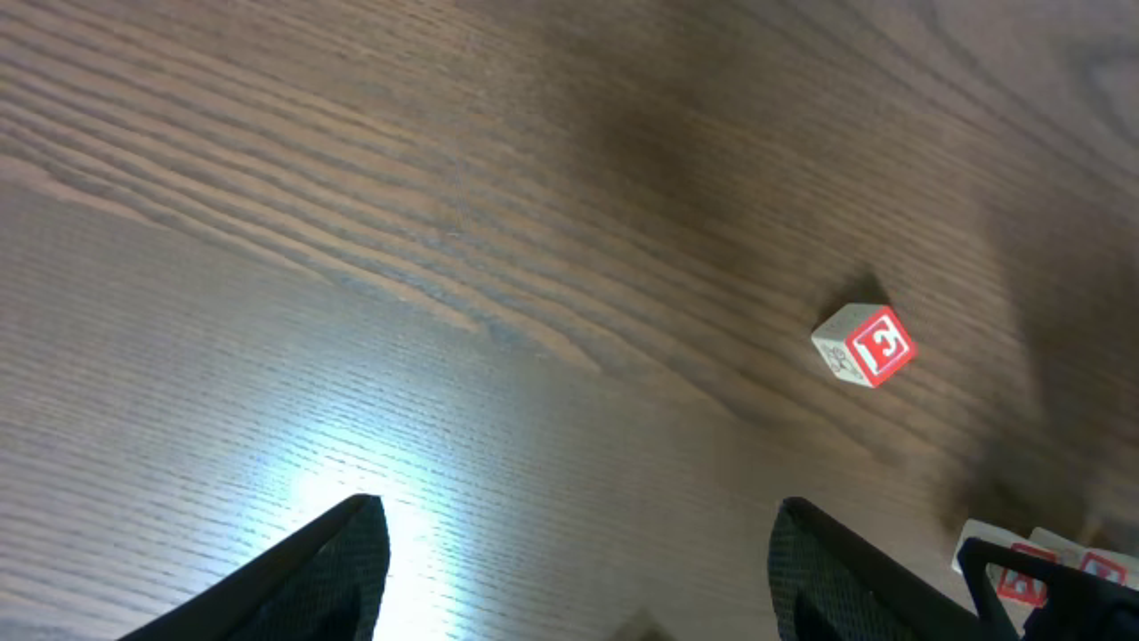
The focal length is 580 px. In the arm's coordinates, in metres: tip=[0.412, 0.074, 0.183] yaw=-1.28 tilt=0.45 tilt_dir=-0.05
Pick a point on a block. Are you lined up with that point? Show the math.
Block: pixel (864, 344)
Where the gripper would land: (508, 375)
Offset right in the picture ≈ 0.169 m
Offset up in the picture ≈ 0.017 m
Picture right, in the arm's axes = (cos(yaw), sin(yaw)) = (cos(-1.28), sin(-1.28)) = (0.287, -0.958)
Picture up, in the arm's axes = (-sin(yaw), cos(yaw)) = (0.958, 0.287)
Move = offset right × picture right + offset up × picture up = 0.169 × (0.287, -0.958) + 0.017 × (0.958, 0.287) = (0.065, -0.157) m
Goal = tip + move = (0.412, 0.074) + (0.065, -0.157) = (0.477, -0.083) m
Length of the move = √(0.065² + (-0.157)²) = 0.170 m
Lined up (within 0.02 m)? 0.170 ≥ 0.02, so no
